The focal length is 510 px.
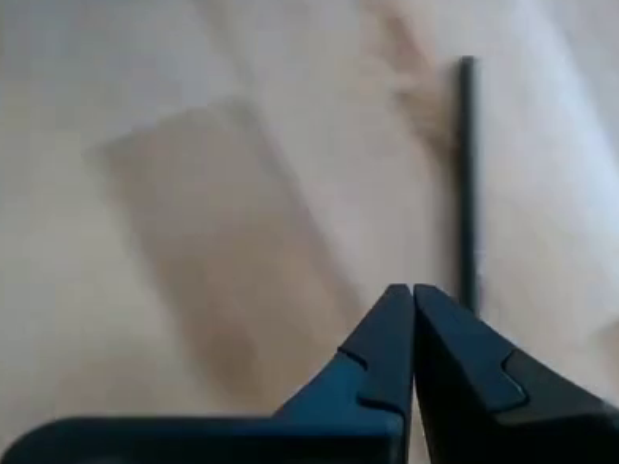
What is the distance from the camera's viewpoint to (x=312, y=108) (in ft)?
0.451

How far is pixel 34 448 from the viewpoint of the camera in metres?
0.037

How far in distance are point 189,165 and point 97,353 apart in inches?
1.93

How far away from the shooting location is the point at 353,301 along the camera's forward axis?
13.5 centimetres

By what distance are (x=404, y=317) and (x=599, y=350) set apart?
0.307 feet

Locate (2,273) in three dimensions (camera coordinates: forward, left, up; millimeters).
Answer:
(125, 69, -9)

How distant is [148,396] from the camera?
12.7 centimetres

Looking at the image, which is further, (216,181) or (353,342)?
(216,181)

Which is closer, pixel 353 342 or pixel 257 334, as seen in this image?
pixel 353 342

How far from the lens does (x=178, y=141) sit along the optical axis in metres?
0.132

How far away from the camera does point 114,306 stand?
0.127 m

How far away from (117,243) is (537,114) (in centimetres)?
12.1

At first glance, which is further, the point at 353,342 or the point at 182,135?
the point at 182,135

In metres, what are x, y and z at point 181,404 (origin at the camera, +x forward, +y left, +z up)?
(0.128, 0.030, -0.041)

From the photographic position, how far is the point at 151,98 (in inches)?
5.20

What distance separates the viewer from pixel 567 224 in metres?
0.145

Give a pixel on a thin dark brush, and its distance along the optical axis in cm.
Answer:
(464, 181), 14.2 cm

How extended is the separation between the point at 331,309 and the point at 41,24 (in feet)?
0.327
